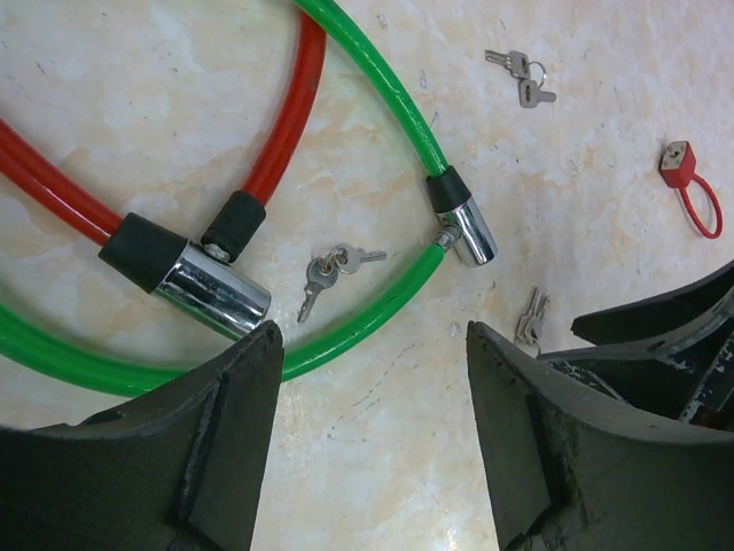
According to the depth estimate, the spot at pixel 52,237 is 15.6cm from the camera.
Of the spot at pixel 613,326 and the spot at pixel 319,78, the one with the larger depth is the spot at pixel 613,326.
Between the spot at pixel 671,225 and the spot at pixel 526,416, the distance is 44.7cm.
